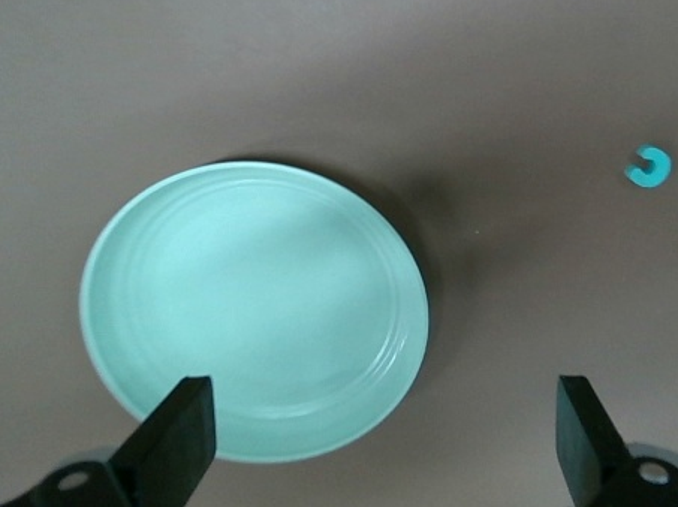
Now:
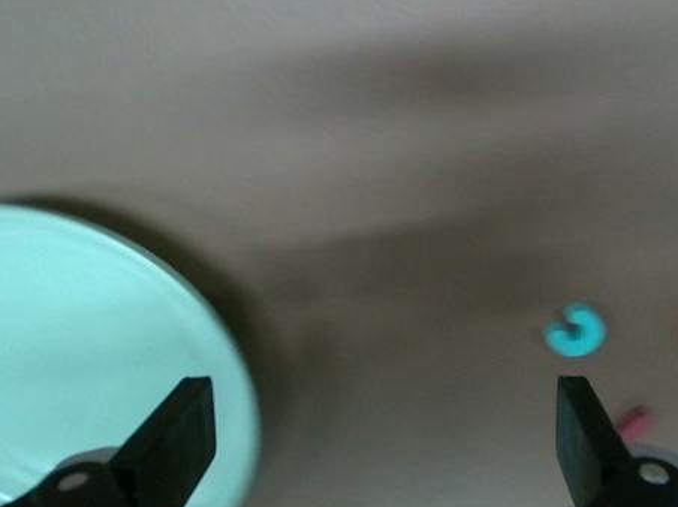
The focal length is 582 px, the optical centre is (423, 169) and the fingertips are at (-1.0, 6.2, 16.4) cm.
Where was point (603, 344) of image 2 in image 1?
[672, 171]
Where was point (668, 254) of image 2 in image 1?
out of view
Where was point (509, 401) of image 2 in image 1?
[610, 237]
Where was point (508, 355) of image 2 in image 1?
[601, 199]
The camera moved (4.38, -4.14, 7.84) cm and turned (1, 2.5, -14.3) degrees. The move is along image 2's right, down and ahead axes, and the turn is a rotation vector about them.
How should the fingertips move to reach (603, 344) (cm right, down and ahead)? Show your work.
Same point in image 1: (672, 171)
Lens distortion: small
With the camera's turn undone = (672, 171) rotated by (-1, -2.5, 14.3) degrees = (634, 238)
Shift in y = 238 - 344 = -106 px
Pixels from centre = 238 - 169 = 69 px
Depth = (focal length * move down - pixels from centre * move ahead) / shift = (582 * (-4.14) - 69 * 7.84) / (-106) = (-2409.48 - 540.96) / (-106) = -2950.44 / (-106) = 27.8 cm
Right of the camera = (x - centre x) * depth / focal length = (603 - 423) * 27.8 / 582 = 8.6 cm
Down from the camera = (y - centre y) * depth / focal length = (344 - 169) * 27.8 / 582 = 8.4 cm
From the fingertips = (right, down, depth) - fingertips = (8.6, 8.4, 27.8) - (-1.0, 6.2, 16.4) = (9.6, 2.2, 11.4) cm
Between the fingers? no
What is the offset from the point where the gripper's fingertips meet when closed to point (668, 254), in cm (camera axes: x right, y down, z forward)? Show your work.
Same point in image 1: out of view, so can't triangulate
Depth by eye ≈ 26.8 cm
Right of the camera = (x - centre x) * depth / focal length = (668 - 423) * 26.8 / 582 = 11.3 cm
Down from the camera = (y - centre y) * depth / focal length = (254 - 169) * 26.8 / 582 = 3.9 cm
From the fingertips = (right, down, depth) - fingertips = (11.3, 3.9, 26.8) - (-1.0, 6.2, 16.4) = (12.3, -2.3, 10.4) cm
Between the fingers? no
